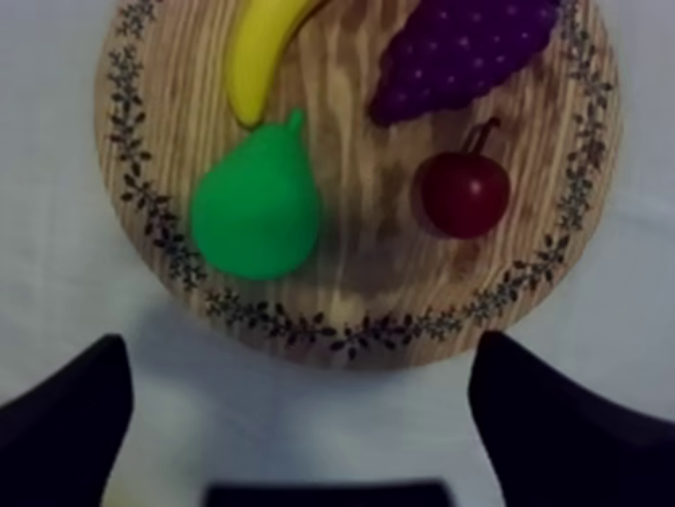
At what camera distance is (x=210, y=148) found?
0.30 meters

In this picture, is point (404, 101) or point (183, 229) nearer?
point (404, 101)

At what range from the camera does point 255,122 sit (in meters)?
0.28

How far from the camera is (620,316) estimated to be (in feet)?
1.08

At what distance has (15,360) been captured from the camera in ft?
1.12

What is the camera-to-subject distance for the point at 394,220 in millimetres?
316

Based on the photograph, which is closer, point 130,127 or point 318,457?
point 130,127

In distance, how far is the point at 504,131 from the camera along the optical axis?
11.96 inches

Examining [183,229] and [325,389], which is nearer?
[183,229]

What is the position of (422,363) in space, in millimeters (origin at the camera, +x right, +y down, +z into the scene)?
(54, 70, 325)

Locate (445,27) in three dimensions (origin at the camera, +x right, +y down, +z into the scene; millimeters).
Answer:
(57, -116, 248)

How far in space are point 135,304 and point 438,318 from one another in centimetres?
19.8

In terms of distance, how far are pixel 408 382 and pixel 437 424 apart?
1.59 inches

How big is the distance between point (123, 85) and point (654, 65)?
34.9 cm

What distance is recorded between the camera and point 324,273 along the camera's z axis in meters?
0.32

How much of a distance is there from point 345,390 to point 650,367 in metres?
0.23

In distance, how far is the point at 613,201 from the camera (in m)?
0.31

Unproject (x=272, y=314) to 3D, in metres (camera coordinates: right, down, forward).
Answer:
(-0.040, 0.038, 0.319)

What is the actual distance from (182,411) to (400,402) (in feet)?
0.50

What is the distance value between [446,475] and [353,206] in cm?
21.0

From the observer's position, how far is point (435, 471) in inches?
14.02
